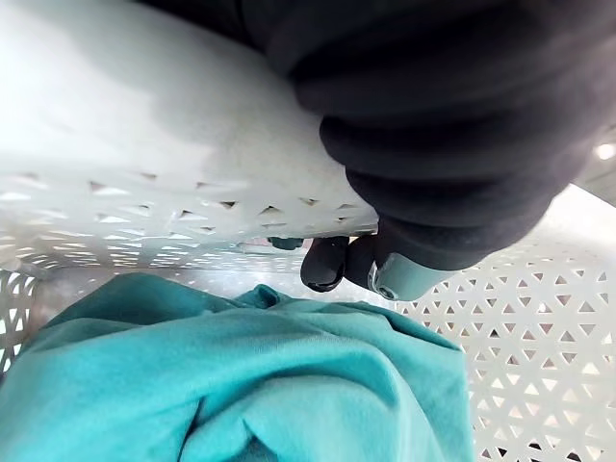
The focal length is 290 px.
The z-distance from the camera to the point at (162, 404) is 83 mm.
The z-distance from the camera to the point at (365, 170) is 66 mm.
The z-distance from the camera to the point at (324, 212) is 111 mm.
The z-distance from the camera to the point at (361, 267) is 146 mm.
The z-distance from the camera to the point at (295, 114) is 63 mm.
The z-distance from the camera to the point at (345, 404) is 90 mm.
The straight-line distance between the point at (365, 170) and the point at (361, 267) is 86 mm.
The distance from the camera to the point at (381, 323) is 143 mm.
